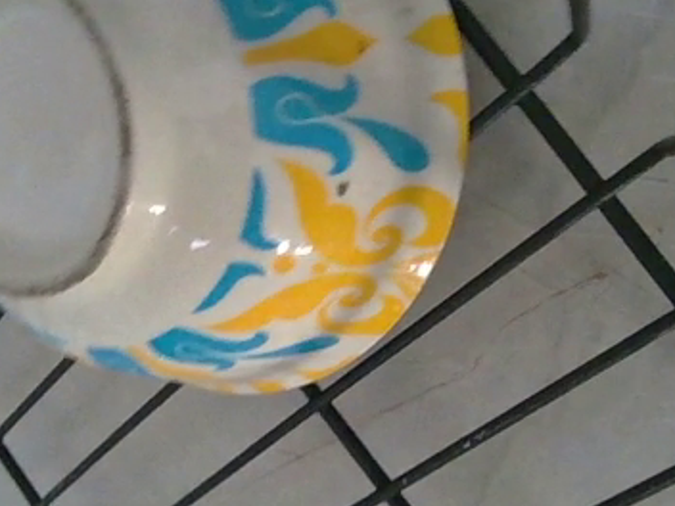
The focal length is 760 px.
Need the camera-distance difference: pixel (89, 367) minus the patterned bowl located at (185, 114). Reply in plain English.

Roughly 12.5 cm.

Guess how far pixel (43, 443) is from the lens. Reply in plain English.

About 25.3 cm.

distance camera pixel (551, 294)
Reply in plain English.

Roughly 17.1 cm.

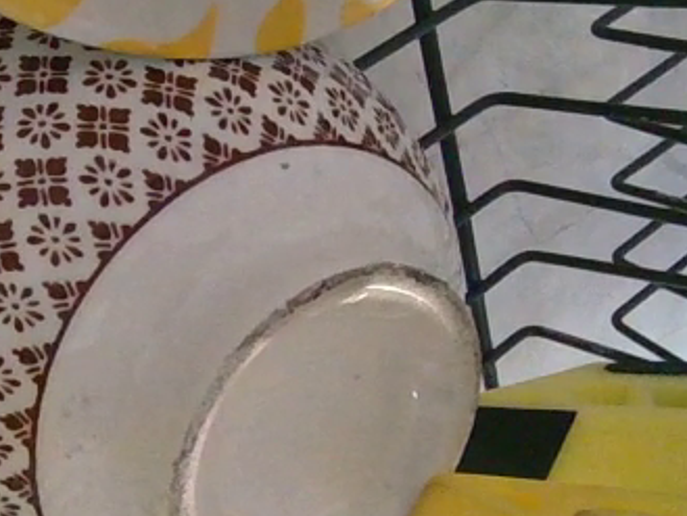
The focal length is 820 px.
Guess how far the brown-patterned bowl located at (69, 285) is from the lens. Reply in plain English.

About 9.0 cm.

distance camera pixel (658, 228)
Reply in plain English.

Roughly 33.0 cm.

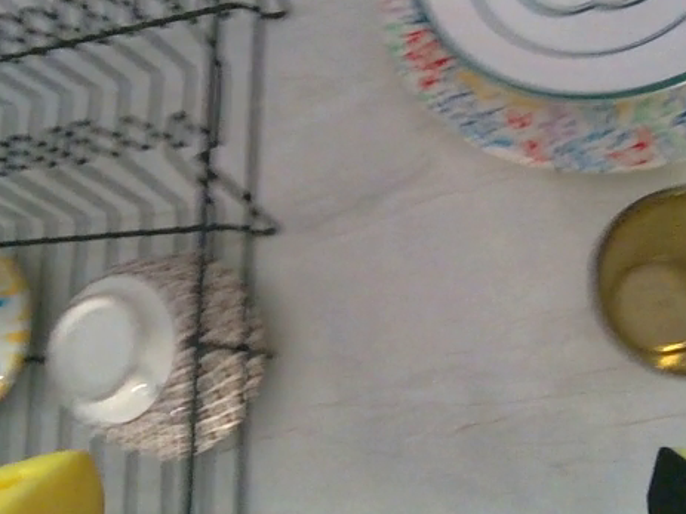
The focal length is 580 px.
Guess how far the bench located at (418, 393) is from the lens. Reply in plain English.

About 31.3 cm.

distance camera pixel (551, 400)
Reply in plain English.

Roughly 28.9 cm.

